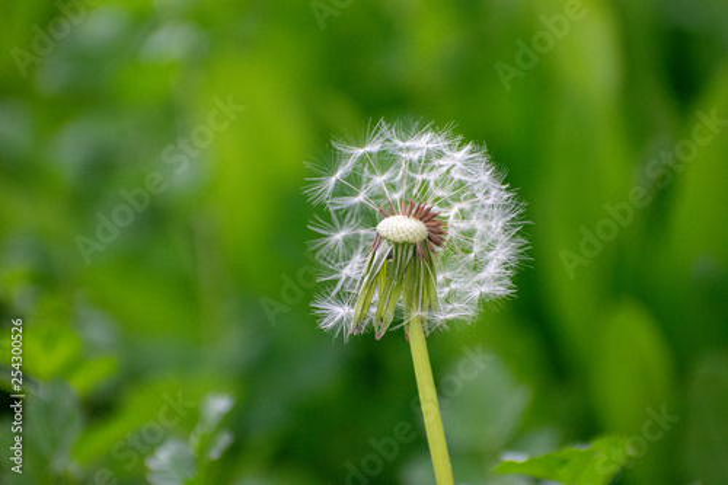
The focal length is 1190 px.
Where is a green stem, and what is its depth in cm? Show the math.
Pixel: (430, 404)
Edges: (414, 318), (446, 484)
Span in the image = √((446 − 414)² + (484 − 318)²) = 169 px
True span ≈ 3.2 cm
Distance from the camera = focal length × true span ÷ span in the image = 1190 × 3.2 ÷ 169 = 22.5 cm
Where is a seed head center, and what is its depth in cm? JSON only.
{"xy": [402, 229], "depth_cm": 23.3}
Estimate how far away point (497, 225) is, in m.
0.28
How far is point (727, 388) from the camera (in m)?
0.30
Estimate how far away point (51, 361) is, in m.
0.28
